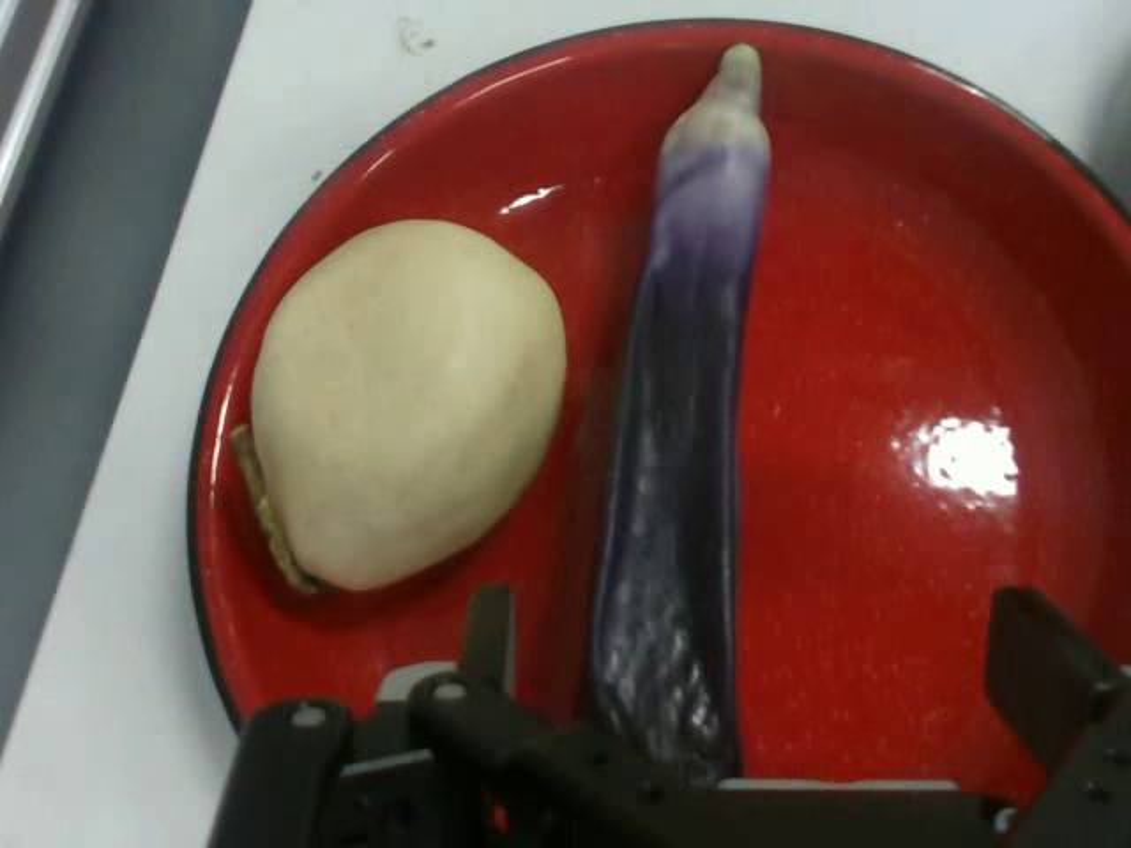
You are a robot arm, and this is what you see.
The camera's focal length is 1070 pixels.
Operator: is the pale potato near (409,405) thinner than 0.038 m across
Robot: No.
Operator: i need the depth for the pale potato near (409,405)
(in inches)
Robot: Depth: 9.4 in.
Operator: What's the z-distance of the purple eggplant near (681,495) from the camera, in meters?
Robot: Roughly 0.250 m.
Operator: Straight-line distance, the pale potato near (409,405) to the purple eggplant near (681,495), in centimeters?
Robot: Around 6.6 cm.
